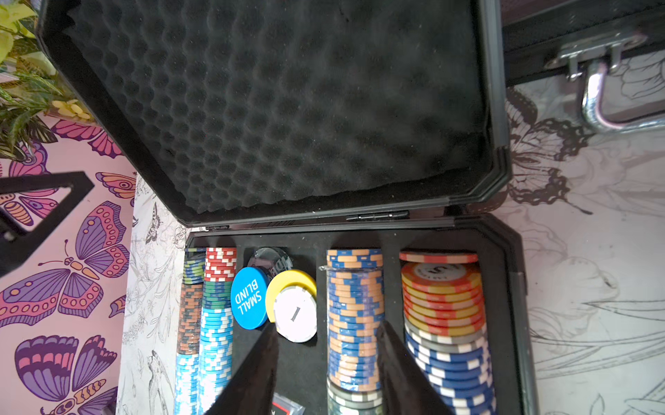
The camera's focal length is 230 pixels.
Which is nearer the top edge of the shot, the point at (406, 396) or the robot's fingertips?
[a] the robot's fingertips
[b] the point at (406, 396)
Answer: [a] the robot's fingertips
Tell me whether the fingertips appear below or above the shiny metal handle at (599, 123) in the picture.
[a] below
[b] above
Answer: [a] below
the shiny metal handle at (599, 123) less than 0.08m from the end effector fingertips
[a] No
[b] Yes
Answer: [a] No
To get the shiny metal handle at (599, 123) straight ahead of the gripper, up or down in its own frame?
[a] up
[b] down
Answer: [a] up
